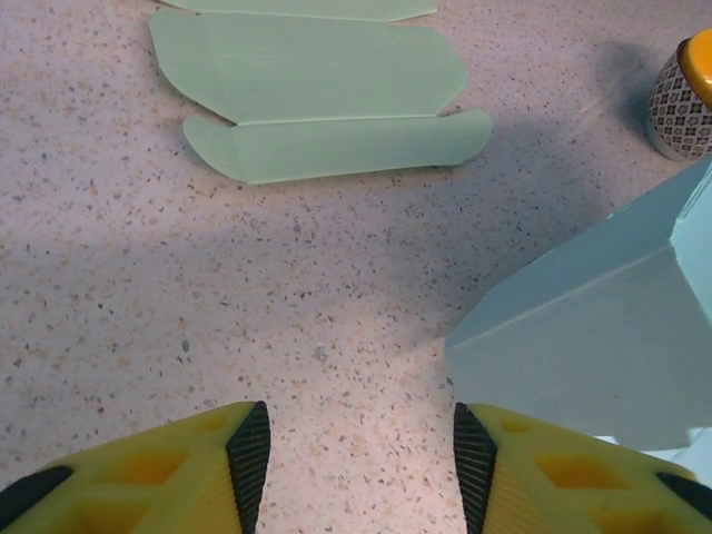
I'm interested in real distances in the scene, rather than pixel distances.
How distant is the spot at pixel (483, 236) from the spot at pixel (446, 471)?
~14.5 centimetres
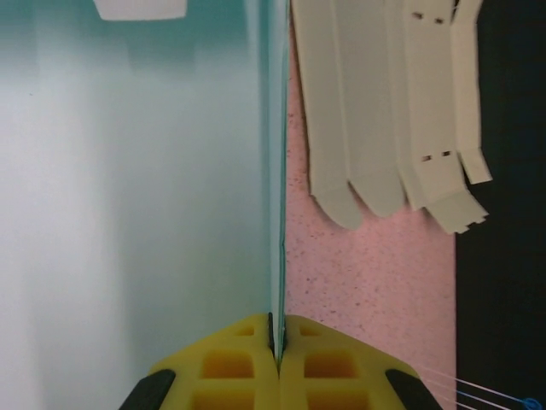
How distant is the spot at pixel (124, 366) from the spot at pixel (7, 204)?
~7.7 centimetres
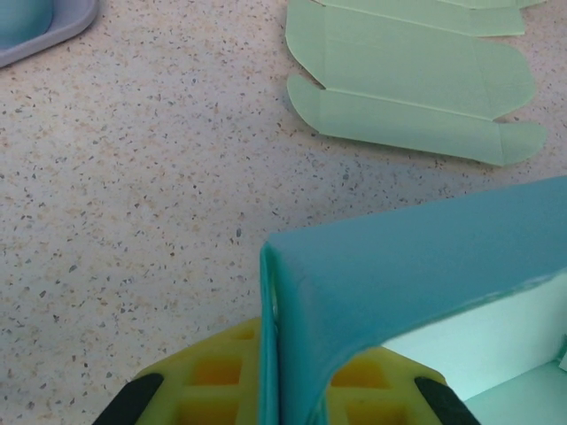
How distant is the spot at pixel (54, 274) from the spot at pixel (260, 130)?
~15.4 centimetres
